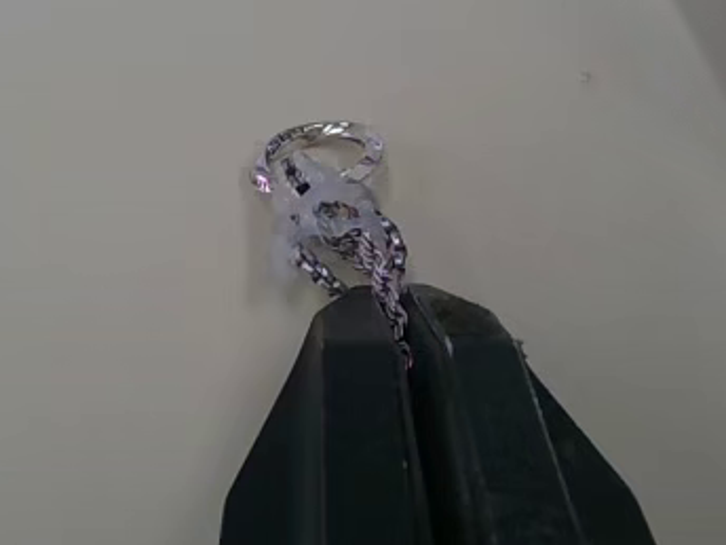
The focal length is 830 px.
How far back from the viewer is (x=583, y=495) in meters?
0.07

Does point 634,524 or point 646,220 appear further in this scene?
point 646,220

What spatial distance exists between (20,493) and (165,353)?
2.3 cm

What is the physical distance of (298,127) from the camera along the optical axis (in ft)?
0.41

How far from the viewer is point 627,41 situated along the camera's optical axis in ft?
0.51

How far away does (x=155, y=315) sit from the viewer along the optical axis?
0.11 meters

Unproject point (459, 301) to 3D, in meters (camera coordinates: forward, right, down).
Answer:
(0.088, 0.010, 0.003)

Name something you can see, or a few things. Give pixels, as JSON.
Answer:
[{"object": "silvery chain", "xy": [326, 197]}]

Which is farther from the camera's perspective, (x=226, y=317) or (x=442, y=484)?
(x=226, y=317)

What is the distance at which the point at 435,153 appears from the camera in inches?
5.11

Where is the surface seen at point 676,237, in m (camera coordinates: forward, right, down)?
(0.123, 0.045, -0.005)

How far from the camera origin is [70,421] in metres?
0.10

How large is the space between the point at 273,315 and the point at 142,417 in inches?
0.82

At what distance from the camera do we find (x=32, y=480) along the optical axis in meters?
0.09

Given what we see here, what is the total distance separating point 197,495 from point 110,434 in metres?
0.01

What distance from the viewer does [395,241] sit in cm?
10.6

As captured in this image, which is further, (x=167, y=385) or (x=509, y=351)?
(x=167, y=385)
